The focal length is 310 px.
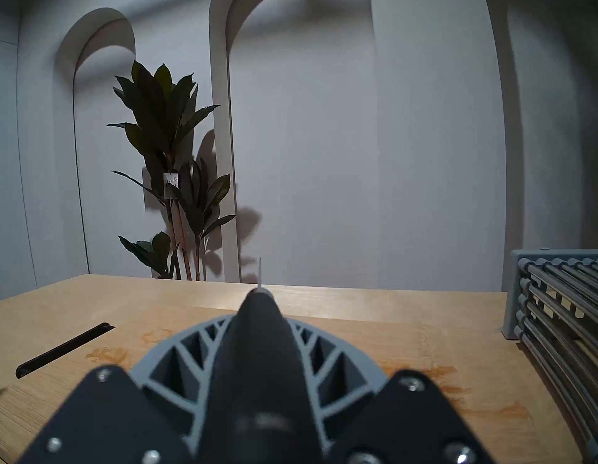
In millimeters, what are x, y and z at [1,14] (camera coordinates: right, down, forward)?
(-2167, -1662, 1516)

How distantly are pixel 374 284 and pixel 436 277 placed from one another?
0.327m

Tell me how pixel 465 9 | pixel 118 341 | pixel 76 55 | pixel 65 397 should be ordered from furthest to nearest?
pixel 76 55
pixel 465 9
pixel 118 341
pixel 65 397

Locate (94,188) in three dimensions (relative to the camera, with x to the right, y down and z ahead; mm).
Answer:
(-1463, -318, 1970)

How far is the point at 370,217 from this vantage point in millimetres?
1557

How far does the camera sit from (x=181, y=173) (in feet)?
4.761

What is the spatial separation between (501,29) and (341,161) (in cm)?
100.9

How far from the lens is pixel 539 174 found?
1.356m

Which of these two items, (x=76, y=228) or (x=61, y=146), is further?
(x=76, y=228)

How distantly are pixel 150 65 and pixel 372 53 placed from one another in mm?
1189

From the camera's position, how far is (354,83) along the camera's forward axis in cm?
149.3

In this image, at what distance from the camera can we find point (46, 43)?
67.18 inches

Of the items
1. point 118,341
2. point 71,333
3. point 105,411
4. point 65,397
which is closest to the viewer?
point 105,411

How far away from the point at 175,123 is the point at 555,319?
1493 millimetres

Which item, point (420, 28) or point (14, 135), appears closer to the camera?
point (420, 28)

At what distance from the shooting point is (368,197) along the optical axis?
1.547m

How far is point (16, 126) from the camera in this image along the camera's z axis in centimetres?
187.1

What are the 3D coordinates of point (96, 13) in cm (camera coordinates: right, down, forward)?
(-129.1, -145.0, 162.1)

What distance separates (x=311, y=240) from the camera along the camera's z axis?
1648mm

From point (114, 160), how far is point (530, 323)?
225.5 centimetres

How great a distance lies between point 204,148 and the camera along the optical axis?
59.61 inches

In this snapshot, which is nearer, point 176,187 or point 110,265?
point 176,187

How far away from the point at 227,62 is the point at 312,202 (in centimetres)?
92.7
